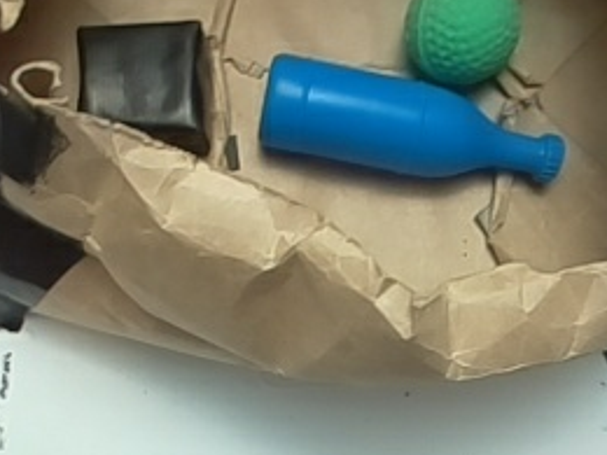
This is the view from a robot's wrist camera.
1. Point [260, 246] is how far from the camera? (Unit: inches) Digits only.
7.4
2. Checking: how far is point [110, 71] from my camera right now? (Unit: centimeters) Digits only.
28.3
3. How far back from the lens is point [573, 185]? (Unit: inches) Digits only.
12.4
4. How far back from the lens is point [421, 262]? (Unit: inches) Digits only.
11.9
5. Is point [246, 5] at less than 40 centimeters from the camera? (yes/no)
yes
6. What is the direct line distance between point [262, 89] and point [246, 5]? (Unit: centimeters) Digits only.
3.6
